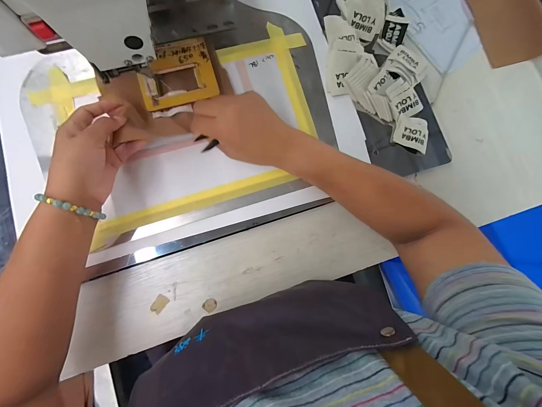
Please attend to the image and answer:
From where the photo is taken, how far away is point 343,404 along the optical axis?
0.171 meters

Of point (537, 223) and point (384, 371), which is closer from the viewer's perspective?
point (384, 371)

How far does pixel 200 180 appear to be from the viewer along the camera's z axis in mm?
355

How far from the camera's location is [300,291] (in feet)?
0.925

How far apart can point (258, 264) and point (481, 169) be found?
0.409 metres

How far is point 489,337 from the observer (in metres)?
0.178

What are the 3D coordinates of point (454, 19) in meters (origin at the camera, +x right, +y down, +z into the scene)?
(0.344, -0.346, 0.441)

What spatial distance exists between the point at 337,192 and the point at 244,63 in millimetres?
254

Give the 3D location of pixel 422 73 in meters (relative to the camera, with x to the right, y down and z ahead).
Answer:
(0.249, -0.215, 0.385)

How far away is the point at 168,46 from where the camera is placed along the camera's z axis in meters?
0.339

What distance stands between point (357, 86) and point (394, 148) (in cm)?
11.5

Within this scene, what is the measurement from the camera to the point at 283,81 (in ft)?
1.229

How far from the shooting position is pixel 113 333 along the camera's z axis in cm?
32.3

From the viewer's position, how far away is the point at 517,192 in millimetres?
386

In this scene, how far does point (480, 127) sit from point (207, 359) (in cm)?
54.8

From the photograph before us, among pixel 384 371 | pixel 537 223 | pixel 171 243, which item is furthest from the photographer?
pixel 537 223

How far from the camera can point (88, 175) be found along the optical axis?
0.250 metres

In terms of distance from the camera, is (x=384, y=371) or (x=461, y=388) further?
(x=384, y=371)

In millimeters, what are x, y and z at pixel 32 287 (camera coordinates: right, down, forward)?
(-229, 80, 224)

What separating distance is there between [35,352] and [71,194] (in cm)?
16.0

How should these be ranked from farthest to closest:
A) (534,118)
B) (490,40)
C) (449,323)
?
(490,40), (534,118), (449,323)

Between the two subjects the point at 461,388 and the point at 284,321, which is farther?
the point at 284,321

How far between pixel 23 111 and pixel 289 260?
0.441 meters
